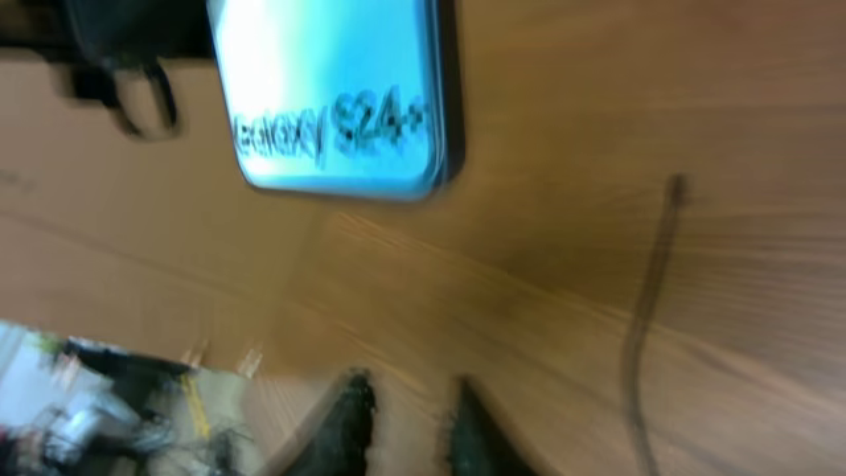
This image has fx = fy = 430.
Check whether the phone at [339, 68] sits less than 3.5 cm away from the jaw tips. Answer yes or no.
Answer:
no
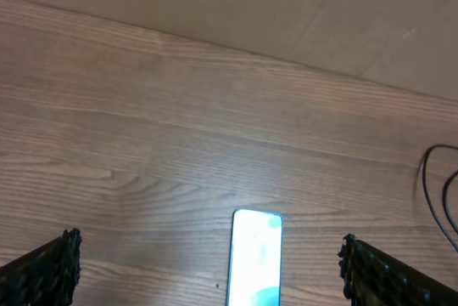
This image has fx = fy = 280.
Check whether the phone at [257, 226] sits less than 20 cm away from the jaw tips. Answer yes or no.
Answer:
no
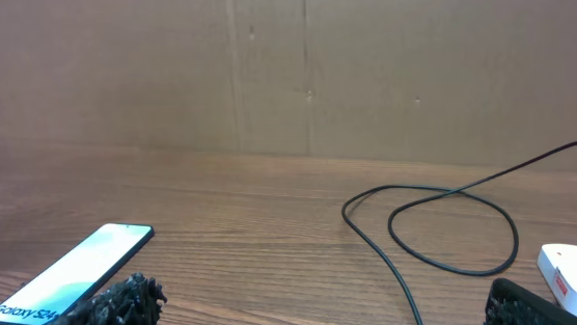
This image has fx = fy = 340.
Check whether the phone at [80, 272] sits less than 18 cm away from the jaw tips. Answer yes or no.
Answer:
no
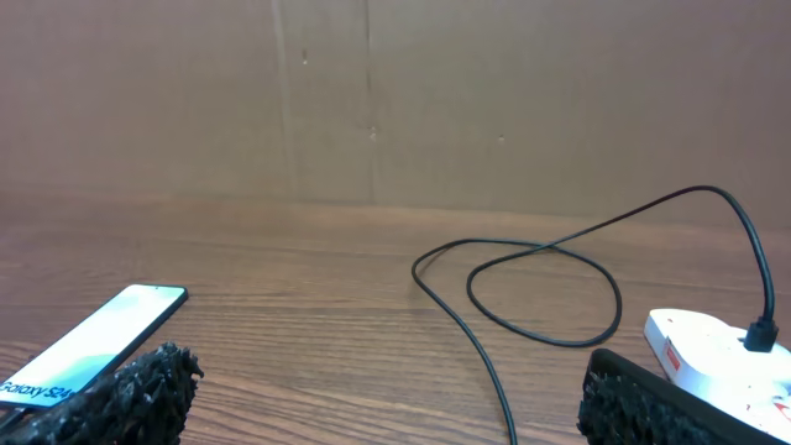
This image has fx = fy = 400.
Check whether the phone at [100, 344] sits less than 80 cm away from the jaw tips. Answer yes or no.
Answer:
yes
